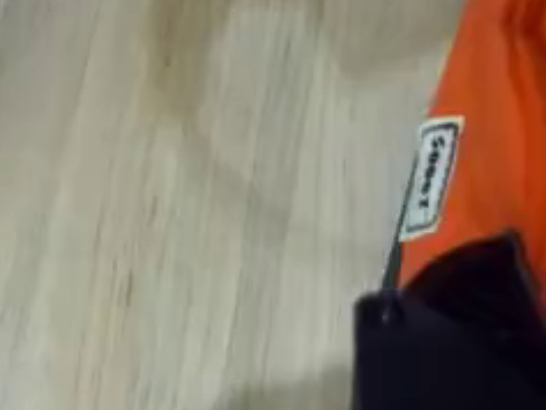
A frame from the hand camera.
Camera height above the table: 28.0 cm
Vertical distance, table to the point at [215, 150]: 0.0 cm
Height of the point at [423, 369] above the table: 17.8 cm
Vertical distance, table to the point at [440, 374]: 17.8 cm
